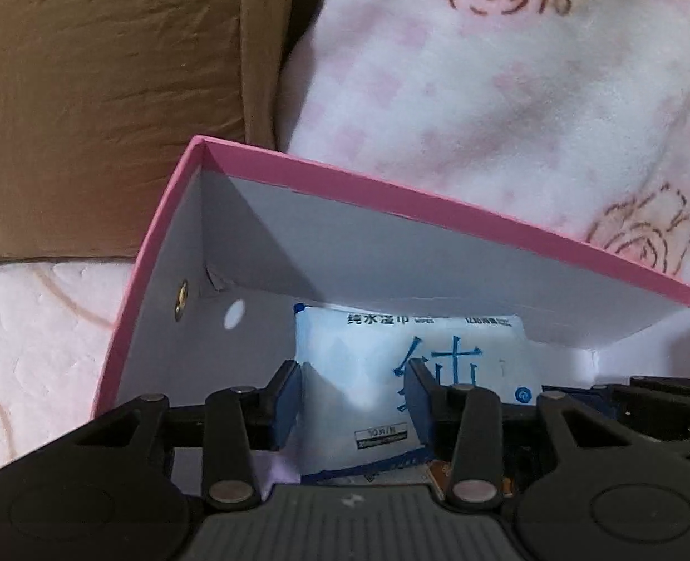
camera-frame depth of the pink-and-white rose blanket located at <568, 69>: 131 millimetres
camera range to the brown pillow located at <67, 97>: 121 millimetres
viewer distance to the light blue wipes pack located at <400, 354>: 154 millimetres
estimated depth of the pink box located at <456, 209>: 144 millimetres
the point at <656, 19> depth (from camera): 103 millimetres
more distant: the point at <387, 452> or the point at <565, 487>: the point at <387, 452>
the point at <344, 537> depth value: 52 millimetres
